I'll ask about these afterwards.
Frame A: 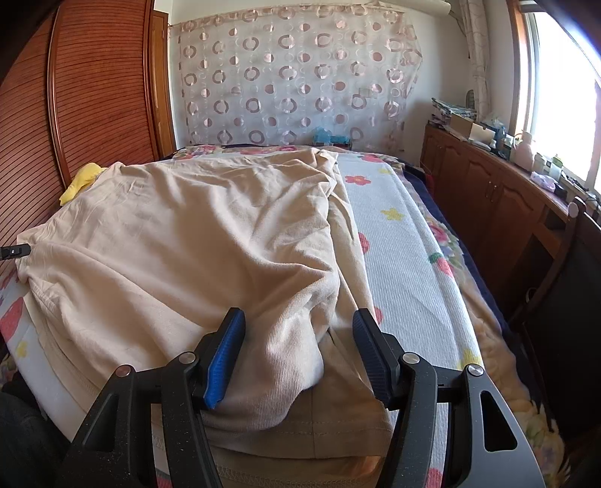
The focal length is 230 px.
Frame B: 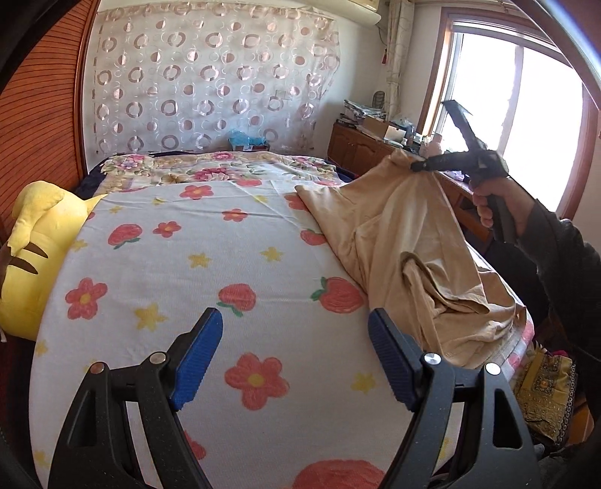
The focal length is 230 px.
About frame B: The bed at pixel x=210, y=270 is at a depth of 20.7 cm.
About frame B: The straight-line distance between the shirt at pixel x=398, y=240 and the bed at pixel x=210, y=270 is 19.1 cm.
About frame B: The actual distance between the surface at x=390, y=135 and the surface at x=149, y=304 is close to 185.2 cm.
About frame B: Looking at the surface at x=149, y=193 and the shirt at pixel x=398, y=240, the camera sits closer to the shirt at pixel x=398, y=240.
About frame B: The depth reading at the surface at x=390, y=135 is 151.1 cm.
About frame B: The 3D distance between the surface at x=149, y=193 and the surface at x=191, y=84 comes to 168.3 cm.
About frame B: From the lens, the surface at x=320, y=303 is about 20.5 cm away.
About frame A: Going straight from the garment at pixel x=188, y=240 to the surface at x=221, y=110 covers 210.3 cm.
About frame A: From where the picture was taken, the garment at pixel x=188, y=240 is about 17.9 cm away.
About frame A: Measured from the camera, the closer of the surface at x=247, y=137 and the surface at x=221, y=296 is the surface at x=221, y=296.
